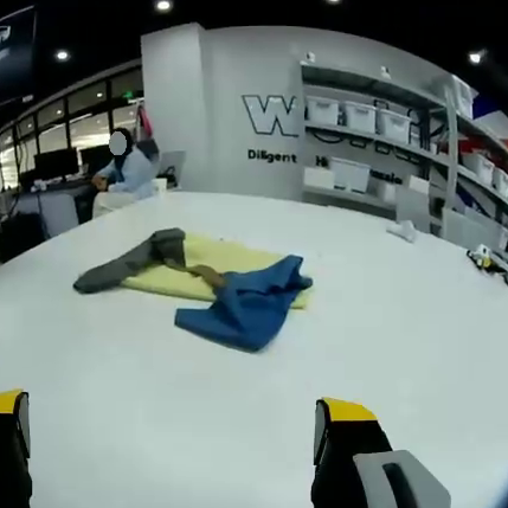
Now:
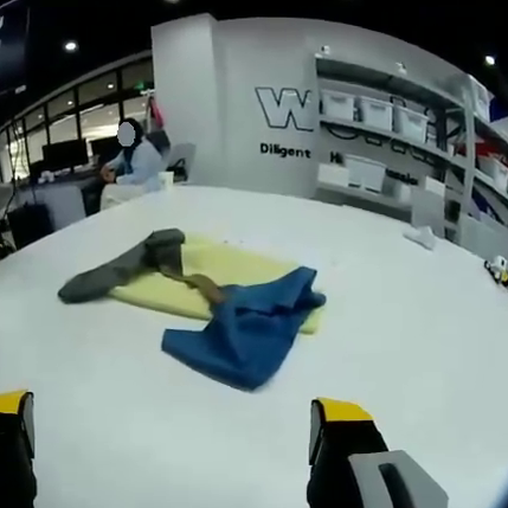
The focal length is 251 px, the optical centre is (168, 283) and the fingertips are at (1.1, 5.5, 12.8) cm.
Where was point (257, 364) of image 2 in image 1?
[257, 331]
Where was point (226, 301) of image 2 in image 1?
[227, 285]
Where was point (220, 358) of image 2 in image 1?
[226, 327]
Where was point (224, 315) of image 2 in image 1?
[227, 295]
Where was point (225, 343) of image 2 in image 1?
[230, 317]
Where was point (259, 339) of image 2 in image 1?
[258, 312]
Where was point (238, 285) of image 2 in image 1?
[236, 272]
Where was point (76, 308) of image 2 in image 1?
[91, 298]
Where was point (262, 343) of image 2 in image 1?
[260, 316]
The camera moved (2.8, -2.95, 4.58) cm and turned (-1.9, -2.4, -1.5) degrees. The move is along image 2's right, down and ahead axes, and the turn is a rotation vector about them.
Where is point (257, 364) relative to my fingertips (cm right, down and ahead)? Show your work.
Same point in image 1: (257, 331)
Lens distortion: too large to triangulate
Depth ≈ 22.5 cm
Right of the camera ≈ 8.7 cm
Down from the camera ≈ 7.8 cm
Offset = (right, down, depth) - fingertips = (8.7, 7.8, 22.5) - (1.1, 5.5, 12.8) = (7.6, 2.3, 9.7) cm
Would closing now pinch that exact spot? no
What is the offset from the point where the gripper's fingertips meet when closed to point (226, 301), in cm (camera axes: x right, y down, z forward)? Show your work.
Same point in image 1: (227, 285)
Lens distortion: small
Without the rotation = (227, 285) rotated by (1.9, 2.4, 1.5) degrees = (238, 278)
Parallax in y = 278 - 301 = -23 px
Pixels from centre = 278 - 283 = -5 px
Depth = (focal length × move down - pixels from centre × move ahead) / parallax = (251 × (-2.95) - (-5) × 4.58) / (-23) = (-740.45 - (-22.9)) / (-23) = -717.55 / (-23) = 31.2 cm
Right of the camera ≈ 7.4 cm
Down from the camera ≈ 2.2 cm
Offset = (right, down, depth) - fingertips = (7.4, 2.2, 31.2) - (1.1, 5.5, 12.8) = (6.3, -3.3, 18.4) cm
Would closing now pinch that exact spot? no
